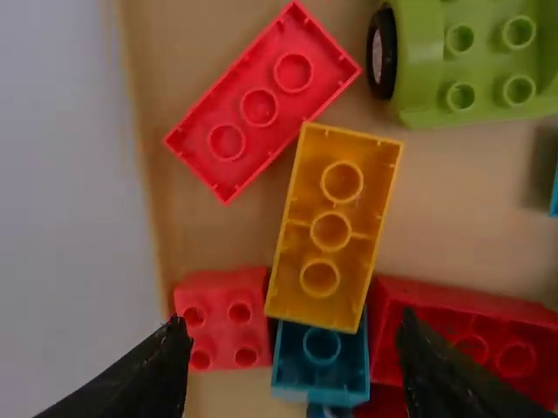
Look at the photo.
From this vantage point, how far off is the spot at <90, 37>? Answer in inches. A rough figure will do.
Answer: 5 in
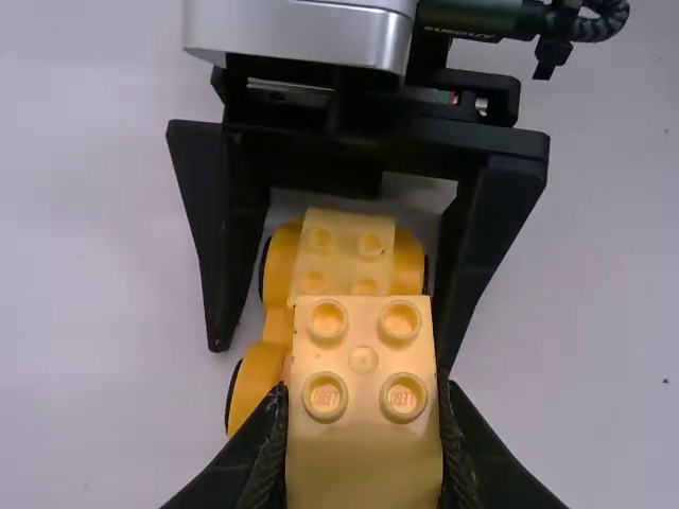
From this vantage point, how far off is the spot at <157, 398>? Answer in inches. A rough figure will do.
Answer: 6 in
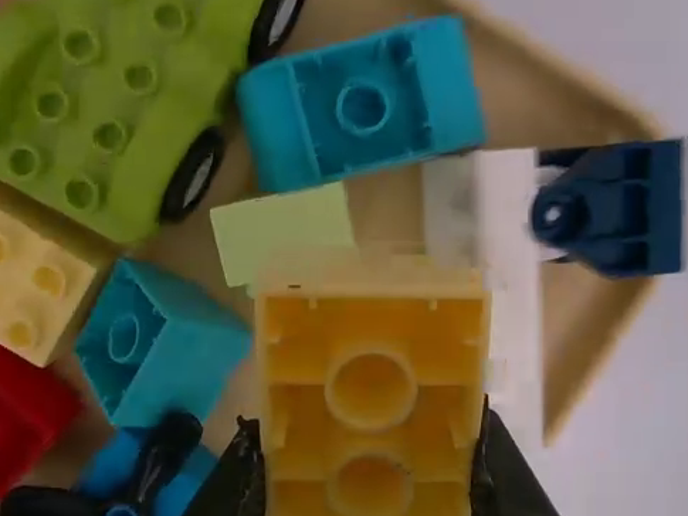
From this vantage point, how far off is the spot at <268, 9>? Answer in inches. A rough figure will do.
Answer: 5 in
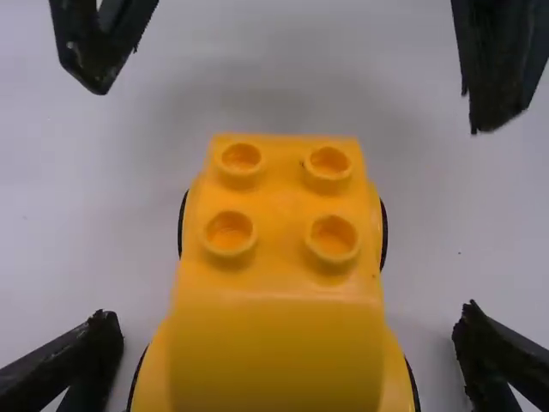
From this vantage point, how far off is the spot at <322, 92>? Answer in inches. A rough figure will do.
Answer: 7 in
